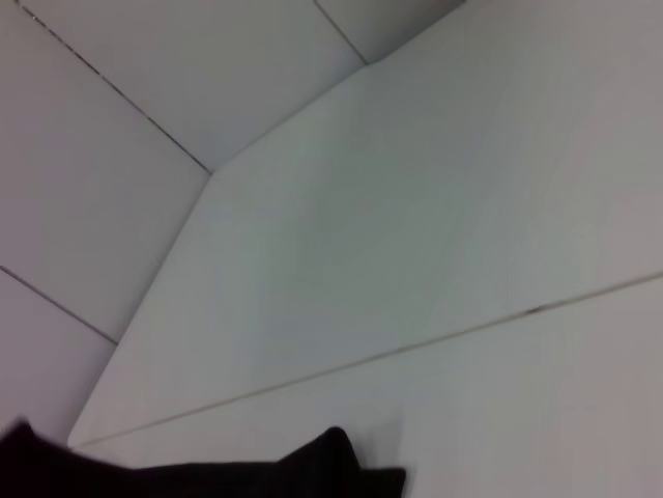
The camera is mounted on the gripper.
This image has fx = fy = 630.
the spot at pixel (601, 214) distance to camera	43.4 centimeters
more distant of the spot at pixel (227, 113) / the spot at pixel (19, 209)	the spot at pixel (227, 113)
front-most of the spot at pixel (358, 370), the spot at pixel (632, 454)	the spot at pixel (632, 454)
